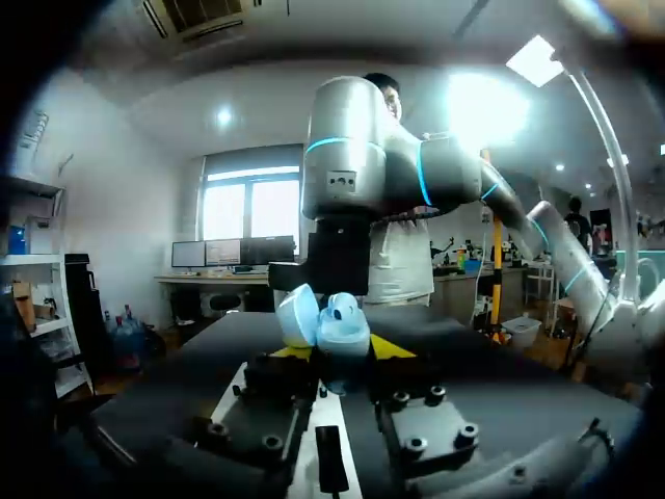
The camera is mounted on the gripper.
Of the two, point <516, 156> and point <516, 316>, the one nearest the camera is point <516, 316>.
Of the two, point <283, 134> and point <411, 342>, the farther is point <283, 134>.
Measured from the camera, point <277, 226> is 2.84 m away.
